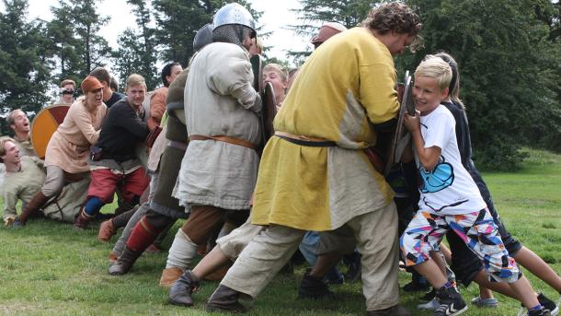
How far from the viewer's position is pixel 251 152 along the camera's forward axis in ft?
16.2

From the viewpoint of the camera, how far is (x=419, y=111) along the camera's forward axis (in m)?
4.09

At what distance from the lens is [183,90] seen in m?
5.29

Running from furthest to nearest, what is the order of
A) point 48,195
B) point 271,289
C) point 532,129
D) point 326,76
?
point 532,129 → point 48,195 → point 271,289 → point 326,76

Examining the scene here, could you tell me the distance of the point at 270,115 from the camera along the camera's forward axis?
4988mm

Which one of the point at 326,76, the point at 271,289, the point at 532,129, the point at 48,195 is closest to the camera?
the point at 326,76

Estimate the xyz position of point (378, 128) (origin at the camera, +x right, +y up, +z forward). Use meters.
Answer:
(0.60, 0.18, 4.00)

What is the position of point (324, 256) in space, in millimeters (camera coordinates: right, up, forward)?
(326, -734, 4879)

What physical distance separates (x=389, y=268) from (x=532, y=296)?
884 mm

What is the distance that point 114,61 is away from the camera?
1746 inches

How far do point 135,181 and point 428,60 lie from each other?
182 inches

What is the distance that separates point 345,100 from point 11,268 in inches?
144

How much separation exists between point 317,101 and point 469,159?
3.84 feet

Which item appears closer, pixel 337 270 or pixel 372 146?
pixel 372 146

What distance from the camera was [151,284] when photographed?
523cm

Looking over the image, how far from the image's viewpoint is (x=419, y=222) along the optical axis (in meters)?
4.09

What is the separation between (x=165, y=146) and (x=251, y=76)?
1362 millimetres

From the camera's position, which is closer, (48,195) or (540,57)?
(48,195)

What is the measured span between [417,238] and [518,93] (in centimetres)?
2686

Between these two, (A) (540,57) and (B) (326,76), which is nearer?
(B) (326,76)

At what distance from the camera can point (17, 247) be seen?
6.90 metres

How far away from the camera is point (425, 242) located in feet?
13.4

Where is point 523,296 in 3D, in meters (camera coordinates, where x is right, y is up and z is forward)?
(1.49, -0.85, 4.02)
